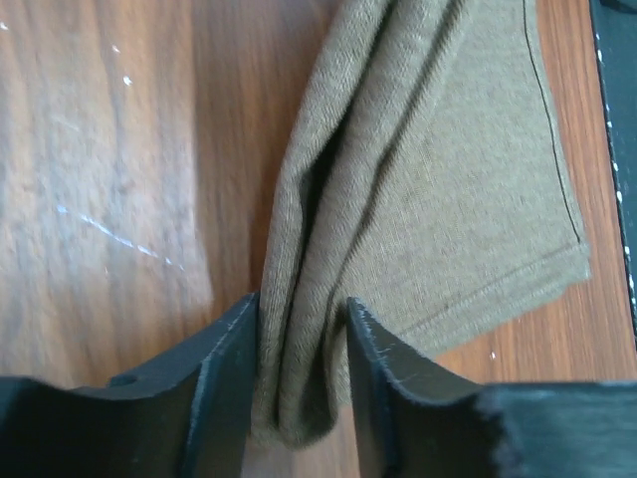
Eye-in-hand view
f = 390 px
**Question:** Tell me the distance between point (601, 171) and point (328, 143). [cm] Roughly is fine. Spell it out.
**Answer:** Twenty-five centimetres.

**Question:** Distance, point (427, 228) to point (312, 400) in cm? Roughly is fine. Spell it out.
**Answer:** Ten centimetres.

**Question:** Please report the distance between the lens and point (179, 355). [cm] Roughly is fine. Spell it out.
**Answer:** Nine centimetres.

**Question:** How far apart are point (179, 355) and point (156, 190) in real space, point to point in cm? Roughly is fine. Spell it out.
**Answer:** Eight centimetres.

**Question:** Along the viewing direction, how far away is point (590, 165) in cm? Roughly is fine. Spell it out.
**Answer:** Twenty-nine centimetres.

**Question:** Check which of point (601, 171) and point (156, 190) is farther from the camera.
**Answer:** Point (601, 171).

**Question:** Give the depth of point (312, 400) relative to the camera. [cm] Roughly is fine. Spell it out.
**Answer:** Fourteen centimetres.

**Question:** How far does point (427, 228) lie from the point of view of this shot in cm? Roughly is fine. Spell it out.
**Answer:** Twenty centimetres.

